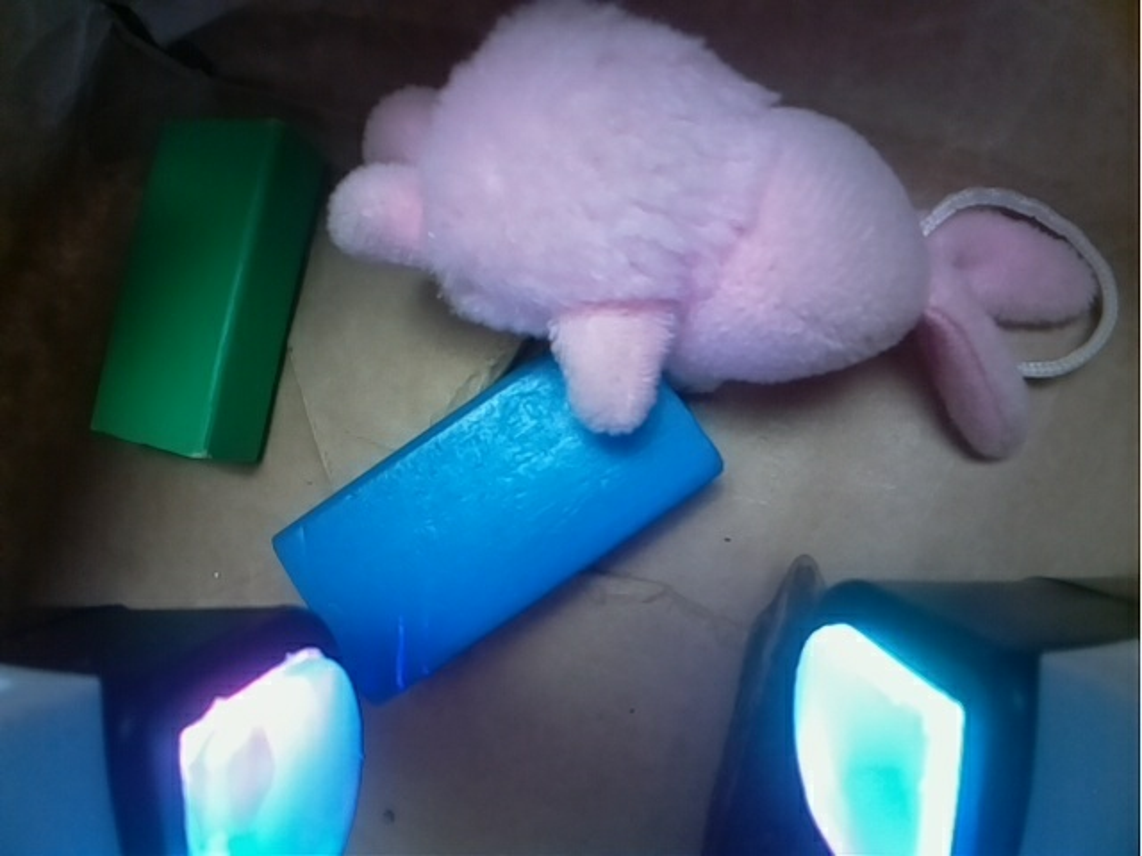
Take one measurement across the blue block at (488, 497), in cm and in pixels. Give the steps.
Real size ≈ 2.9 cm
Edges: (437, 423), (552, 590)
Size in the image = √((552 − 437)² + (590 − 423)²) = 203 px
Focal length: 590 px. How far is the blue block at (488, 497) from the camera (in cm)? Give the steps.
Distance from the camera = focal length × real size ÷ size in the image = 590 × 2.9 ÷ 203 = 8.4 cm
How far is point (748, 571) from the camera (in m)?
0.093
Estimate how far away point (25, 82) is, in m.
0.091
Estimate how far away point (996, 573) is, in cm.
8.4
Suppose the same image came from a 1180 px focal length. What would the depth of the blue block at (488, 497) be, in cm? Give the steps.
Distance from the camera = focal length × real size ÷ size in the image = 1180 × 2.9 ÷ 203 = 16.9 cm
